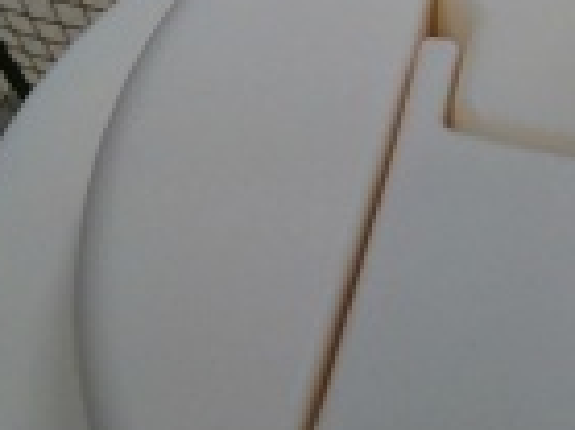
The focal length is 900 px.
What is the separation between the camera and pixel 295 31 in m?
0.071

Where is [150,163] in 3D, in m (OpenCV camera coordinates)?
(-0.009, -0.004, 0.067)

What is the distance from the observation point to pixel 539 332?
0.179 feet

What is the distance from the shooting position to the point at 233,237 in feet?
0.204

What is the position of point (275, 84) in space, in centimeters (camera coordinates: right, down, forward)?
(-0.1, -1.0, 6.8)

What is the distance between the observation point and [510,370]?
5.4 cm

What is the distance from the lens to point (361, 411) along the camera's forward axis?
5.4 cm

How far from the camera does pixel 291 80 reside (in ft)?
0.224

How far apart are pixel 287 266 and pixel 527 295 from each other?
1.6cm

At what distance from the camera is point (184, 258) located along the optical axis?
0.062m

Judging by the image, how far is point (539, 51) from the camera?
0.065 m

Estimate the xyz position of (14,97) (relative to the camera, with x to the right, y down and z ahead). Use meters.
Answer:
(-0.141, -0.061, 0.500)

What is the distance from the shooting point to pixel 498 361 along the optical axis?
0.054 meters
